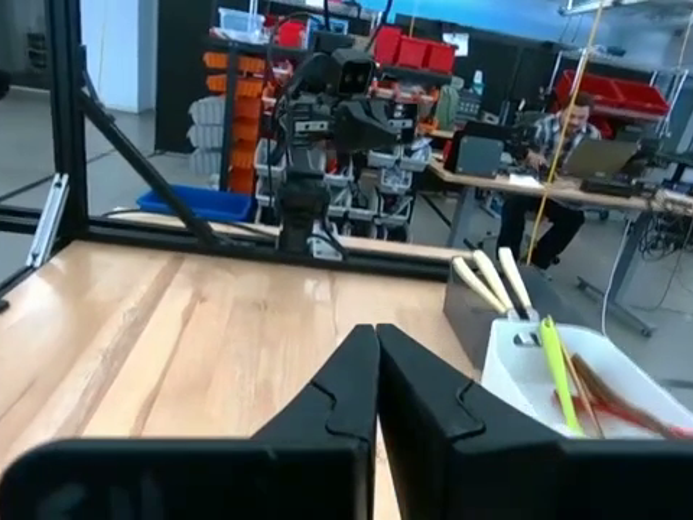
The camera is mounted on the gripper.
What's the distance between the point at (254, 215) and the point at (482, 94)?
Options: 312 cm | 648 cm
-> 312 cm
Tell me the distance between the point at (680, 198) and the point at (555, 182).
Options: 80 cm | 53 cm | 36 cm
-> 80 cm
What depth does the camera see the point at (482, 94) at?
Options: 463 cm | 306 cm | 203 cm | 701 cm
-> 463 cm
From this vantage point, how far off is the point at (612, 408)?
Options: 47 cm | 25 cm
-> 47 cm
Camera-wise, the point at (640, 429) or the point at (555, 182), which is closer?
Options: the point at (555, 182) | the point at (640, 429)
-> the point at (640, 429)
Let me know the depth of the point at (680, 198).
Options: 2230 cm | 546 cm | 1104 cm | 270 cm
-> 270 cm
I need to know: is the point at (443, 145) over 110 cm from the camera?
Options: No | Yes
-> Yes
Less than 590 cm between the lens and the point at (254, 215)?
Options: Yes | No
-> Yes
